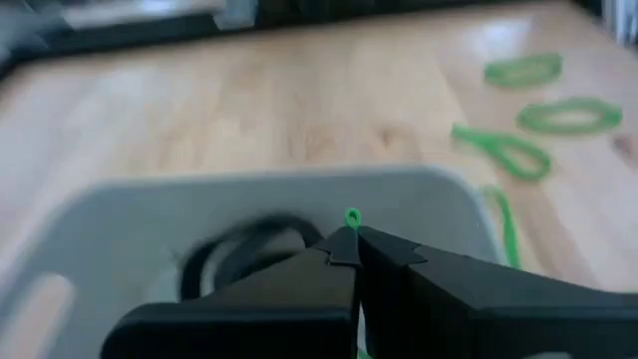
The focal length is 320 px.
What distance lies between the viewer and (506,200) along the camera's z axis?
0.220 meters

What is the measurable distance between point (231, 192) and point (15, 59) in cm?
49.2

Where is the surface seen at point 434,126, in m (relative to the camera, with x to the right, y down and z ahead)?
(0.096, -0.048, 0.276)

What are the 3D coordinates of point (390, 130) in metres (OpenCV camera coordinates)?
(0.059, -0.045, 0.279)

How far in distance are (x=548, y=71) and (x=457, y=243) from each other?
25.7 centimetres

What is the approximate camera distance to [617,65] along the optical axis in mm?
299

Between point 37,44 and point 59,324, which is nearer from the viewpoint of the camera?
point 59,324

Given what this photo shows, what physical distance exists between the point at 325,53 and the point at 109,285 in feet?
1.023

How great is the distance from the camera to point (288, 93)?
13.05 inches

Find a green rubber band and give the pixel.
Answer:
(351, 216)

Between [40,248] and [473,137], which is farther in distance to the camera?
[473,137]

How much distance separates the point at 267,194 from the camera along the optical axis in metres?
0.159

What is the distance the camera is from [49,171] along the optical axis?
0.980 feet

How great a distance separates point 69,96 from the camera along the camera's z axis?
0.381 metres

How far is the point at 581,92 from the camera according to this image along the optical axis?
0.922 feet

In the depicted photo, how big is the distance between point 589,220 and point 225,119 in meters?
0.301

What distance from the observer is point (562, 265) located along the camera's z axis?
0.616ft

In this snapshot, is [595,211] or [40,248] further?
[595,211]
